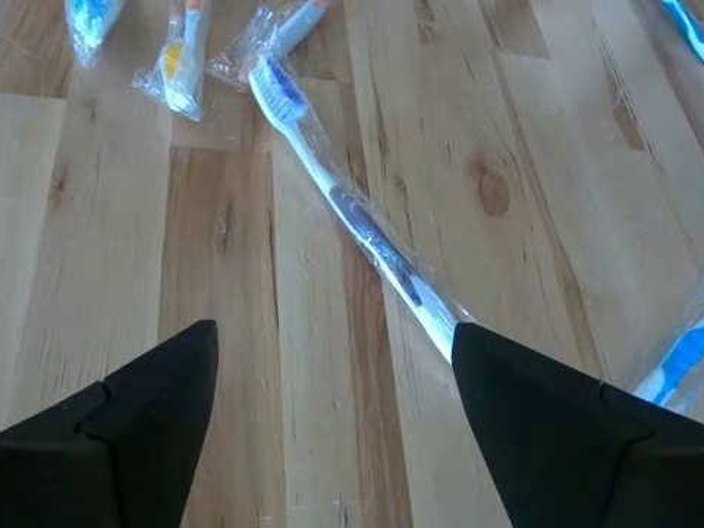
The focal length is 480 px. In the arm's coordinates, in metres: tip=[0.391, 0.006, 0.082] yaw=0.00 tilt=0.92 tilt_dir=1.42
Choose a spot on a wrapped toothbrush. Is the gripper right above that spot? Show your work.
Wrapped toothbrush: at (363, 241)
Spot straight below the gripper: (291, 423)
Offset right in the picture ≈ 0.026 m
Offset up in the picture ≈ 0.070 m
Picture right, in the arm's axes = (cos(yaw), sin(yaw)) = (cos(0.00), sin(0.00)) = (1.000, 0.000)
Picture up, in the arm's axes = (-sin(yaw), cos(yaw)) = (0.000, 1.000)
Move = offset right * picture right + offset up * picture up = 0.026 * (1.000, 0.000) + 0.070 * (0.000, 1.000) = (0.026, 0.070) m
Target = tip + move = (0.391, 0.006) + (0.026, 0.070) = (0.417, 0.076) m
Length of the move = sqrt(0.026^2 + 0.070^2) = 0.075 m
Lined up (within 0.02 m)? 0.075 >= 0.02, so no
